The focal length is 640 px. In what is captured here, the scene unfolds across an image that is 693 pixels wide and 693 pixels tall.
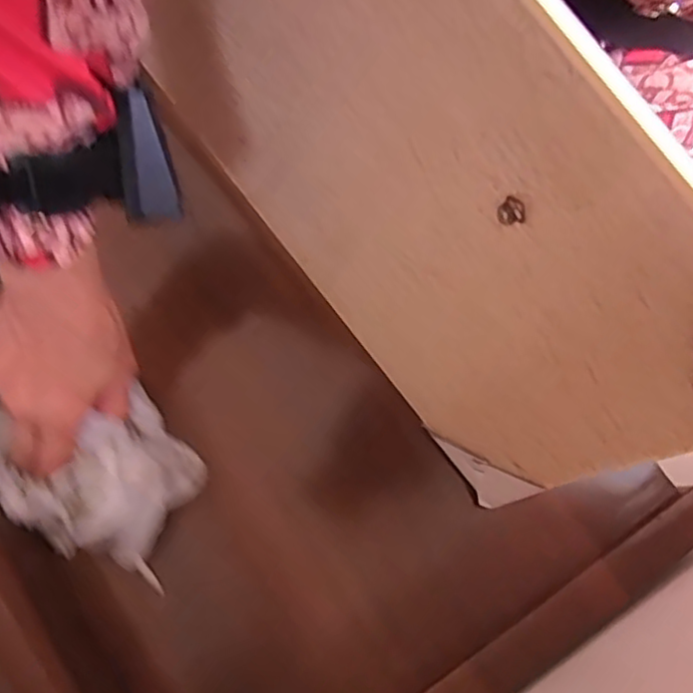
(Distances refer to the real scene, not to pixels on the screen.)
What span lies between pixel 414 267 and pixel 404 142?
0.071 meters

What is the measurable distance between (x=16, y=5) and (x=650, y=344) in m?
0.297

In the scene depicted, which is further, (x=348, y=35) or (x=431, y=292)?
(x=431, y=292)

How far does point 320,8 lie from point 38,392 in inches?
10.03

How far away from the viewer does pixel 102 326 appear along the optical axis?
1.257 feet

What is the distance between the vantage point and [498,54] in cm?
24.0

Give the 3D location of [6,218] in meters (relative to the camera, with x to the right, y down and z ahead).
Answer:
(-0.169, -0.063, 0.327)

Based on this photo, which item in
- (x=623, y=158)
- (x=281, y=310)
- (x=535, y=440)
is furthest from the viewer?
(x=281, y=310)

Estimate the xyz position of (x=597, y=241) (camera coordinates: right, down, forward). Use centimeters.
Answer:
(9.9, -4.1, 24.9)

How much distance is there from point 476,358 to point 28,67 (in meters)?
0.255

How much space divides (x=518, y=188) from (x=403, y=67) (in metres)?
0.072

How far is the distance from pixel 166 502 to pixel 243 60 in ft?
0.892

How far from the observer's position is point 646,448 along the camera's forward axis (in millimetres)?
291

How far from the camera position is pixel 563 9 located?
217 mm

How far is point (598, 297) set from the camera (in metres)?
0.264

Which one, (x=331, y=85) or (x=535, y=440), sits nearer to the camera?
(x=331, y=85)

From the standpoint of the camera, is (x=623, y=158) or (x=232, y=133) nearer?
(x=623, y=158)

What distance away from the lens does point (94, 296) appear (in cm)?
37.2

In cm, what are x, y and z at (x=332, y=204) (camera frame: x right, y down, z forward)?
(-0.8, -8.0, 36.6)

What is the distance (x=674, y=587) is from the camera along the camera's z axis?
416mm

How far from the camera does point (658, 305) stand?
9.56 inches

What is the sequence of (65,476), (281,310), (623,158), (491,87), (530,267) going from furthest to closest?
(281,310) > (65,476) > (530,267) > (491,87) > (623,158)

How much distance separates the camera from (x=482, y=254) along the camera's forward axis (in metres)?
0.303
